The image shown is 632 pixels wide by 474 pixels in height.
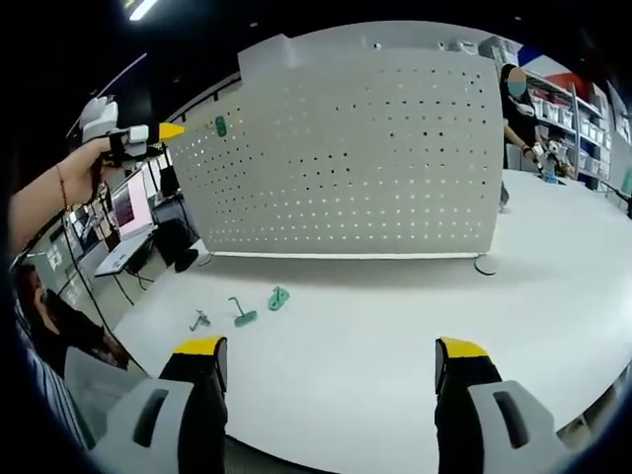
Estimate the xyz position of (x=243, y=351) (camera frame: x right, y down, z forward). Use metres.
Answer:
(-0.129, 0.164, 0.268)

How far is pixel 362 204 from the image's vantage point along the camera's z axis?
0.354m

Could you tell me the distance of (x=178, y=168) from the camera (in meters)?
0.412

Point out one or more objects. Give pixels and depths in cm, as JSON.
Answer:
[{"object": "hook", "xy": [220, 125], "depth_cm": 32.7}, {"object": "white tabletop", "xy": [394, 327], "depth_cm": 26.6}]

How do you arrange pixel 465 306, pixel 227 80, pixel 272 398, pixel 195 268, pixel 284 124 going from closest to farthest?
pixel 272 398, pixel 465 306, pixel 284 124, pixel 195 268, pixel 227 80

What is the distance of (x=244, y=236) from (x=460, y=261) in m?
0.477

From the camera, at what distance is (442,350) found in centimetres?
8.4

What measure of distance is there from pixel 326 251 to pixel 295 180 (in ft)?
0.516

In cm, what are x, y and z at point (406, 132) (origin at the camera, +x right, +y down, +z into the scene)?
(11.7, -16.6, 26.8)

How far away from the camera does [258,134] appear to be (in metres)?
0.325

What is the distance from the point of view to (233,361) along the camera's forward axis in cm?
25.0

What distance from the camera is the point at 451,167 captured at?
0.274 meters

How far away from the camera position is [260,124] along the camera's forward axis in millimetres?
314

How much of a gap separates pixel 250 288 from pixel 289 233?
5.55 inches

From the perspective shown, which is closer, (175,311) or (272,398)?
(272,398)

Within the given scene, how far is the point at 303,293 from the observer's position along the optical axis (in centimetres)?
35.9

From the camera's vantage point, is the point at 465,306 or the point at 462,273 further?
the point at 462,273

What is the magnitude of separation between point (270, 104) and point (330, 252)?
30.9 centimetres
